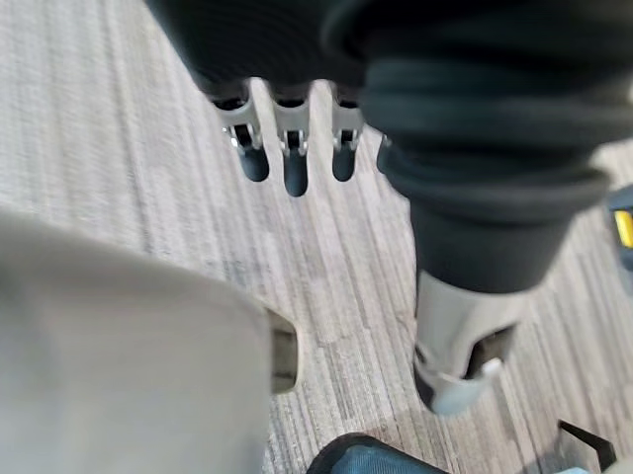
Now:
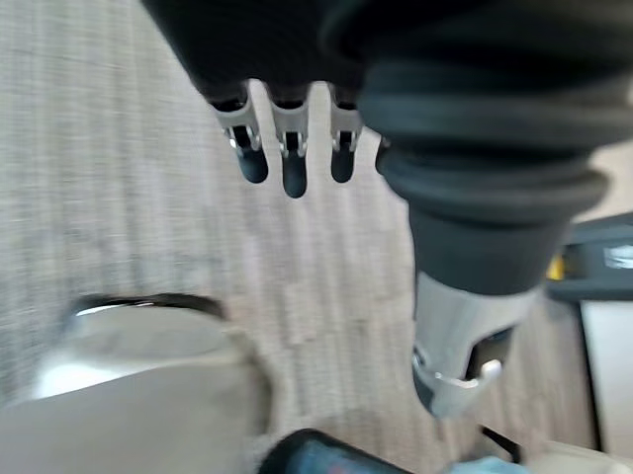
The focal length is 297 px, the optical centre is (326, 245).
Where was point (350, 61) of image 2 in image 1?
on the gripper
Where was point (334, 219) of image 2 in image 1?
[357, 206]
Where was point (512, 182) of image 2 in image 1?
on the gripper
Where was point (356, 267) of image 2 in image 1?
[388, 254]
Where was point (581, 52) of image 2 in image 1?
on the gripper
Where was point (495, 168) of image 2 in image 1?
on the gripper
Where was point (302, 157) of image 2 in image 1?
on the gripper
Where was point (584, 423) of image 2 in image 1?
out of view
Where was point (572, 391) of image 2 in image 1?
out of view
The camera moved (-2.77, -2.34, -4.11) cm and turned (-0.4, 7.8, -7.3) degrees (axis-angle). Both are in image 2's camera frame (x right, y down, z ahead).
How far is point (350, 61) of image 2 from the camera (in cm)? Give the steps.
Same point in image 1: it moves with the camera, so can't triangulate
Estimated depth ~ 5.8 cm
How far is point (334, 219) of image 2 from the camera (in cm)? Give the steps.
Same point in image 1: (357, 206)
Lens distortion: small
With the camera's turn undone = (357, 206) rotated by (0.4, -7.8, 7.3) degrees = (321, 206)
Shift in x = 321 - 334 = -13 px
Pixels from centre = 321 - 326 = -5 px
Depth = (focal length * move right - pixels from centre * move ahead) / shift = (297 * (-2.77) - (-5) * (-4.11)) / (-13) = (-822.69 - 20.55) / (-13) = -843.24 / (-13) = 64.9 cm
